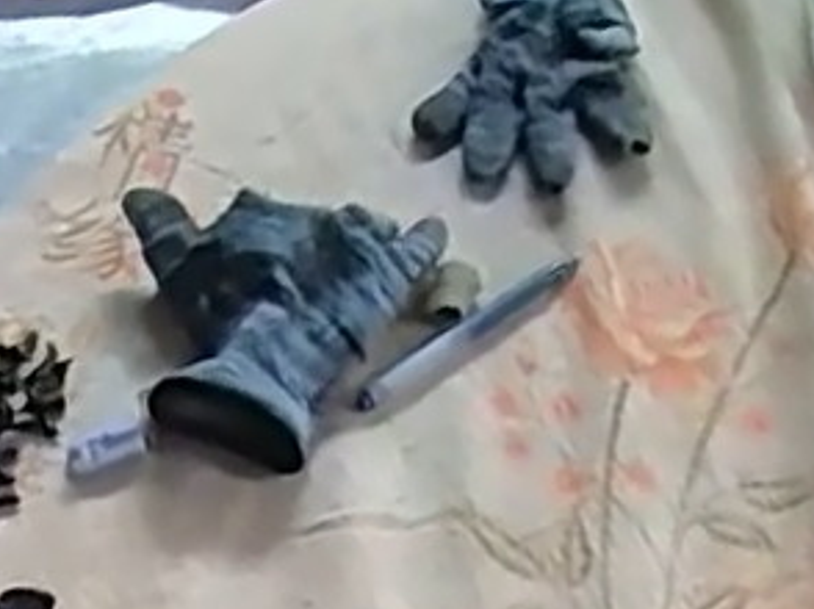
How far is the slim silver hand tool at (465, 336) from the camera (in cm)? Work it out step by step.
Opposite edges: (357, 411), (575, 258)
Actual span parallel to the image plane ≈ 11.0 cm
Span in pixels = √((575 − 357)² + (411 − 258)²) = 266 px
Focal length ≈ 1620 px
Depth = focal length × actual span ÷ span in pixels = 1620 × 11.0 ÷ 266 = 67.0 cm
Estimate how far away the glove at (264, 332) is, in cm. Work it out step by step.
Opposite edges: (139, 247), (446, 247)
Actual span parallel to the image plane ≈ 12.2 cm
Span in pixels = 446 − 139 = 307 px
Depth = focal length × actual span ÷ span in pixels = 1620 × 12.2 ÷ 307 = 64.4 cm
